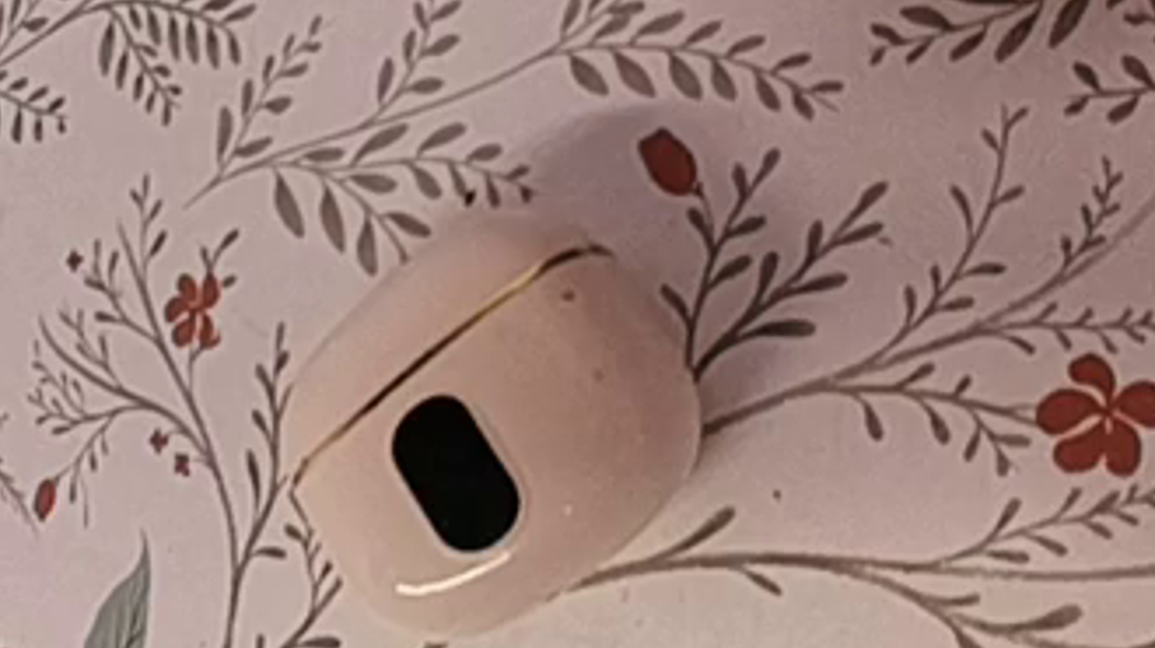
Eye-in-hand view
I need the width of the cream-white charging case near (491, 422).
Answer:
Around 5.2cm, I'd say.
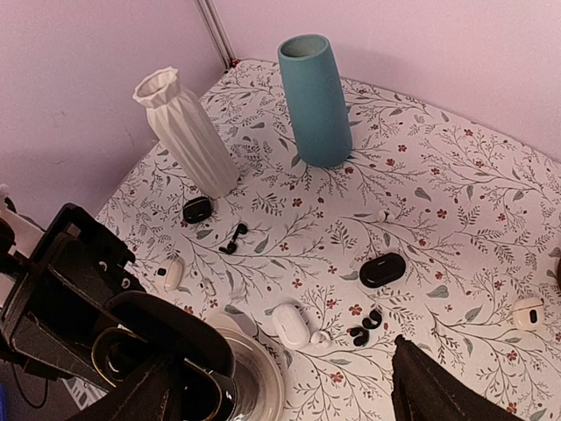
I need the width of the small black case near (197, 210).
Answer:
Around 5.5cm, I'd say.
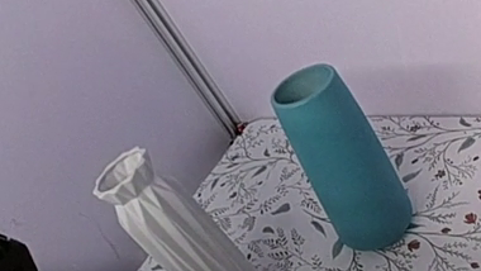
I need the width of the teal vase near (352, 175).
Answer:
Around 8.1cm, I'd say.
